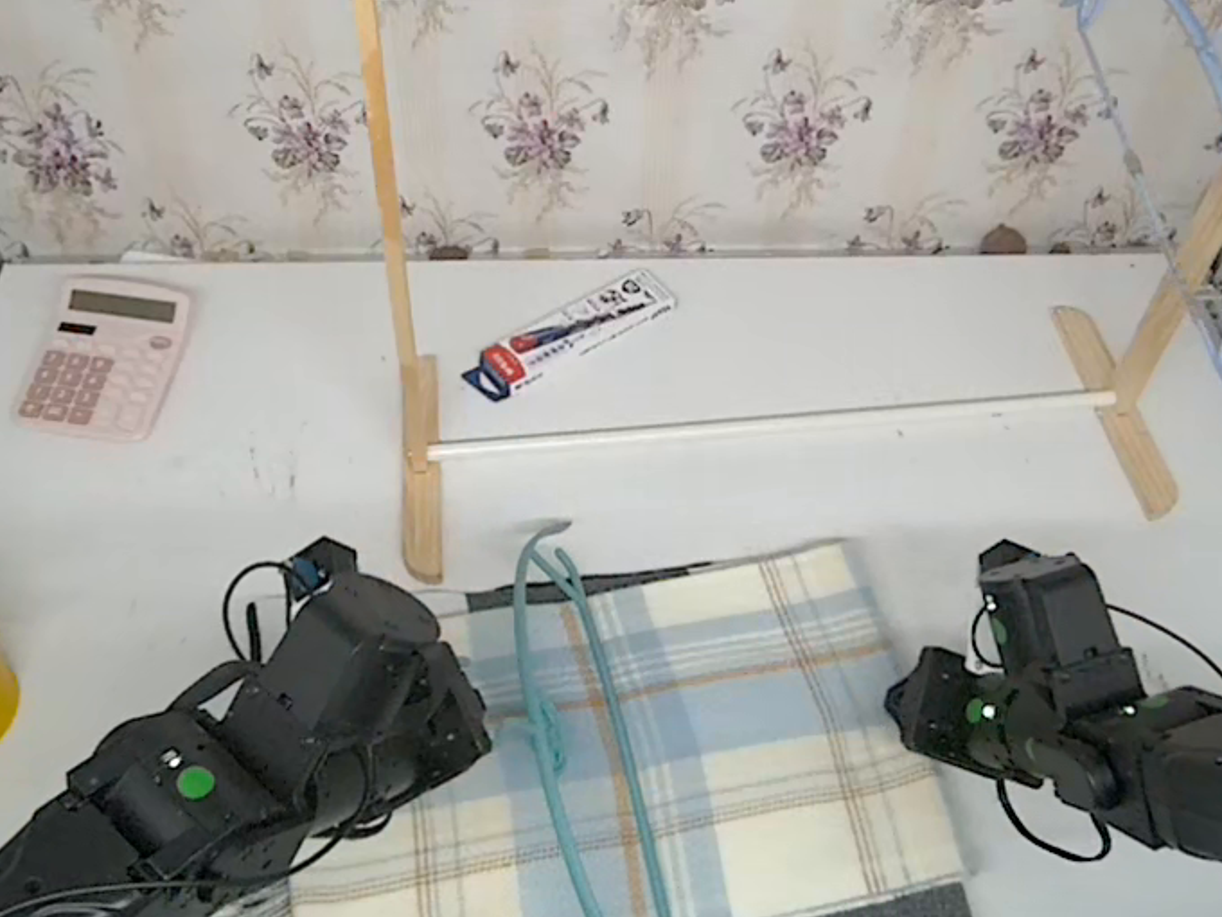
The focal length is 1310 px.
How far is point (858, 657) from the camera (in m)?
0.940
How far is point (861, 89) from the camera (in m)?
1.150
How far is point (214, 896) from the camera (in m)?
0.536
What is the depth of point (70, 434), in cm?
109.8
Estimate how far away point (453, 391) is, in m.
1.138
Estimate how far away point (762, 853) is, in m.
0.849
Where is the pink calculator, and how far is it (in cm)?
(103, 360), 113.1 cm
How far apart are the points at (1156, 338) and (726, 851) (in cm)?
52.6
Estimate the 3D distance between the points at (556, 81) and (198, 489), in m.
0.461
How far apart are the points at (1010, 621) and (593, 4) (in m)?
0.609
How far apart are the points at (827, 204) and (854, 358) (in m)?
0.171
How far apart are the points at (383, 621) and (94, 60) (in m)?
0.716
